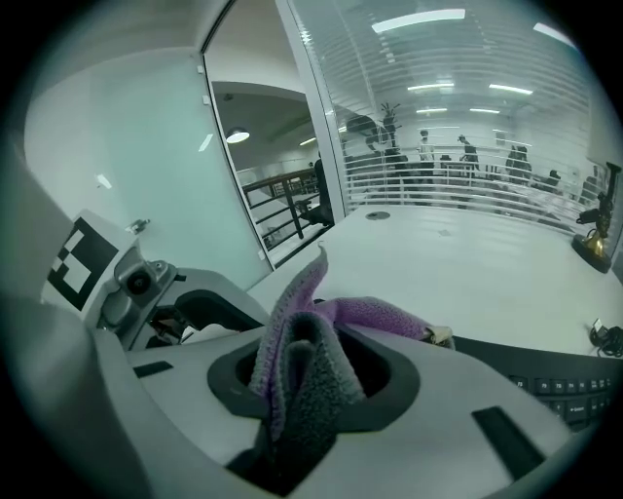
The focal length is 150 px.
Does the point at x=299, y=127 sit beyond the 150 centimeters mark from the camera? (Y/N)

Y

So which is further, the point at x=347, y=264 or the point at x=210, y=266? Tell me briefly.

That would be the point at x=210, y=266.

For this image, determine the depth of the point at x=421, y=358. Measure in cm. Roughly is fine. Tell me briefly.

Estimated at 5 centimeters.

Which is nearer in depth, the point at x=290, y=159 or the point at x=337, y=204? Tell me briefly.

The point at x=337, y=204 is nearer.

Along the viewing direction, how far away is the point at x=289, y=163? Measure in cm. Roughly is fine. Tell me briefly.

Looks like 306 centimeters.

